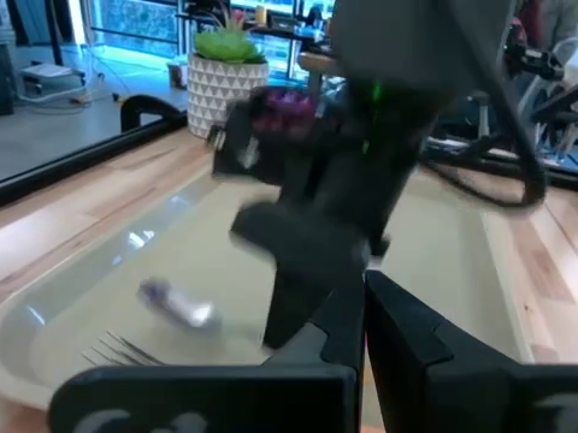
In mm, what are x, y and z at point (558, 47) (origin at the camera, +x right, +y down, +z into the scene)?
(1232, -777, 1670)

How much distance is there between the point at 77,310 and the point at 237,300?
116mm

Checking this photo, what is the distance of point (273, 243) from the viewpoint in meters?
0.160

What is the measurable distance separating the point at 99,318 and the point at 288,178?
0.604 feet

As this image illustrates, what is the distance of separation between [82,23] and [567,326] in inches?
197.58

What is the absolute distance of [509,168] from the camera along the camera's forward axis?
2.194ft

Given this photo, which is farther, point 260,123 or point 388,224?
point 388,224

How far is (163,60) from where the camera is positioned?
4471 mm

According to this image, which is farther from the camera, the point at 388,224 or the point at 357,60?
the point at 388,224

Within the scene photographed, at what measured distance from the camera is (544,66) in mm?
1622

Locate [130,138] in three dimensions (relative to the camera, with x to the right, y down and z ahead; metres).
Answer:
(-0.229, -0.113, 0.592)

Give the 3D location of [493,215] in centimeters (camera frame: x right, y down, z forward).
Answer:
(28.7, -0.1, 52.3)

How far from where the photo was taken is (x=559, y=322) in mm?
334

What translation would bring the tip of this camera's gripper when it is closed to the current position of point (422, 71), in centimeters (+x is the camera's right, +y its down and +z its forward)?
(2.6, -7.1, 2.4)

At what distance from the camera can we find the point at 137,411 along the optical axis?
1.49 inches

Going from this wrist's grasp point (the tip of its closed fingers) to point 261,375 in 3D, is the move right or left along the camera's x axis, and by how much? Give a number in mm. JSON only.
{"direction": "left", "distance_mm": 23}

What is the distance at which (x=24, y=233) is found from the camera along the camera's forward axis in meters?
0.378

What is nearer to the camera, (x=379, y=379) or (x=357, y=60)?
(x=379, y=379)

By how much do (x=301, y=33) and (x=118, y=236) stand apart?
3.535 m

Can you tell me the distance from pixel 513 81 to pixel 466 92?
7.047ft

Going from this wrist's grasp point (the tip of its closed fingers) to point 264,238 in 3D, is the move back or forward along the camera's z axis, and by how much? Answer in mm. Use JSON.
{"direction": "forward", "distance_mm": 53}

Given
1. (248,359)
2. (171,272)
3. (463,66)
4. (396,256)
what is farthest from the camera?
(396,256)

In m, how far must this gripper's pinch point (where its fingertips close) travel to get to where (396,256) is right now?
0.313

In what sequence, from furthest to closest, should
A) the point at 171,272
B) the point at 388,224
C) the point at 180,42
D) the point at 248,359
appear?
the point at 180,42 → the point at 388,224 → the point at 171,272 → the point at 248,359

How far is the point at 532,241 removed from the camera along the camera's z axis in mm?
470

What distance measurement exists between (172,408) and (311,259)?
12.0 cm

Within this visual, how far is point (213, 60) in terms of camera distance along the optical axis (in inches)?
24.26
